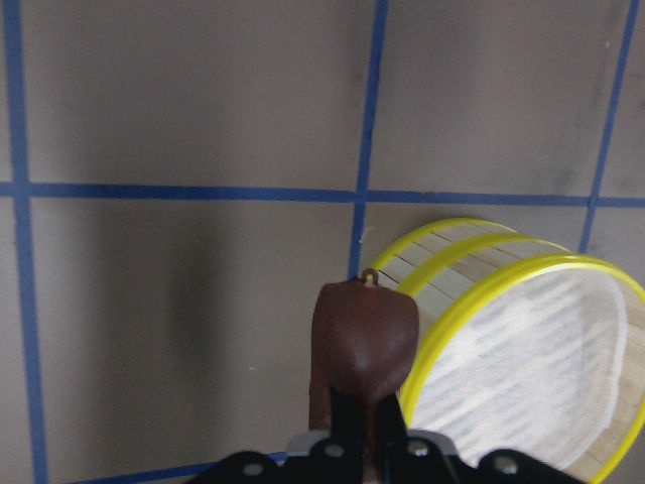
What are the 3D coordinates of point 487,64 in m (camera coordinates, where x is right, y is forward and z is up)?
(0.133, 0.386, 0.147)

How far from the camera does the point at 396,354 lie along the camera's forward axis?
0.455 feet

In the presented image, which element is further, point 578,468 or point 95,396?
point 578,468

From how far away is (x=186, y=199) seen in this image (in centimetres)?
34.1

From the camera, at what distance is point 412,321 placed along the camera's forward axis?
146mm

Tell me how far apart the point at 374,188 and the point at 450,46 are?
0.418 ft

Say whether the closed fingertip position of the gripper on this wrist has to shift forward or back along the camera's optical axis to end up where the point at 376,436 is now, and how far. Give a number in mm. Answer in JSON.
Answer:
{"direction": "back", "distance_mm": 21}

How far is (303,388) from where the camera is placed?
1.348 feet

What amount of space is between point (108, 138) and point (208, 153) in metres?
0.07

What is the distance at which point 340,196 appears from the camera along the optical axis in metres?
0.38

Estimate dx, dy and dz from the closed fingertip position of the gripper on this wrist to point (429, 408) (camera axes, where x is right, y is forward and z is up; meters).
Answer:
(0.065, 0.187, -0.067)

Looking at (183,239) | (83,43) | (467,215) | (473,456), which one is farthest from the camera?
(467,215)

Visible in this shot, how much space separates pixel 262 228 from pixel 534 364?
0.24 meters

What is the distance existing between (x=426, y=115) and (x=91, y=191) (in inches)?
10.24

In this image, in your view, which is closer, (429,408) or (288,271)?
(429,408)

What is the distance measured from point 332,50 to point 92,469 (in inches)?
14.83

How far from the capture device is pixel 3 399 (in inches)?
13.29

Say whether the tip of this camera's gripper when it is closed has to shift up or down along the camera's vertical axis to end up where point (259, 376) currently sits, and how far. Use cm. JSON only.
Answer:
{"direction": "down", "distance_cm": 5.6}

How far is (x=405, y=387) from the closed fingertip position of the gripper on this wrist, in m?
0.15

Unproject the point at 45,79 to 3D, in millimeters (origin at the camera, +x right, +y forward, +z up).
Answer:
(-179, 296, 103)

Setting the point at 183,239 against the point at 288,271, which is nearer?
the point at 183,239

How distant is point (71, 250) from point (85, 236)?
14 mm

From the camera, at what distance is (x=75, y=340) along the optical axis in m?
0.34

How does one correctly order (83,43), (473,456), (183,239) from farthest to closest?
(473,456) > (183,239) > (83,43)

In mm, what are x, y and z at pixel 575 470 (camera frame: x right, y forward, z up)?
(205, 382, -189)

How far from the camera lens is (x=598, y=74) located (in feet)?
1.38

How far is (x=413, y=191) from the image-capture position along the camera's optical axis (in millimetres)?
395
